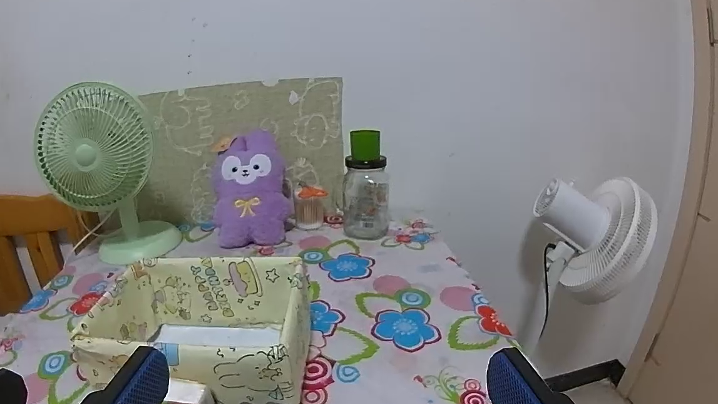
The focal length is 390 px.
Q1. After a pan to centre the purple plush bunny that stops halfway, on which side of centre does the purple plush bunny remain, left or right?
a. right b. left
A1. b. left

Q2. After a horizontal flip of this frame, like a selfie preview, where would the yellow cartoon-print fabric box at (220, 293) appear: left or right?
a. left b. right
A2. b. right

Q3. Facing the lens head-on, would the purple plush bunny be off to your right or left?
a. left b. right
A3. b. right

Q4. On which side should I place a label so it sits over the yellow cartoon-print fabric box at (220, 293), left or right?
a. left b. right
A4. a. left

